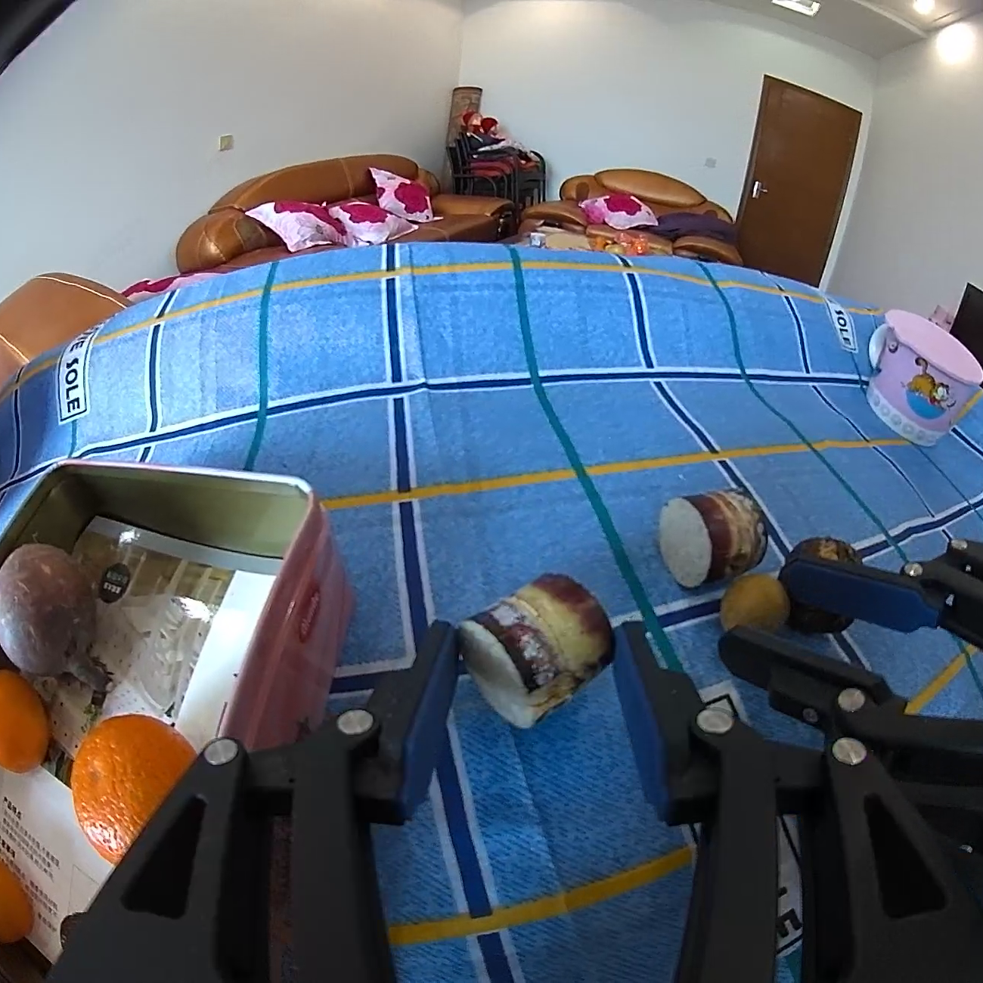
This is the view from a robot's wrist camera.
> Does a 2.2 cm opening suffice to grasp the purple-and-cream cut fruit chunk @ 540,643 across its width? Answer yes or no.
no
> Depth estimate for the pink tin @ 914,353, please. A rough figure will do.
~25 cm
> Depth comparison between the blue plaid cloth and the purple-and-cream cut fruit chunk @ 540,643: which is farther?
the blue plaid cloth
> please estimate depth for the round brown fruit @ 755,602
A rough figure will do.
~14 cm
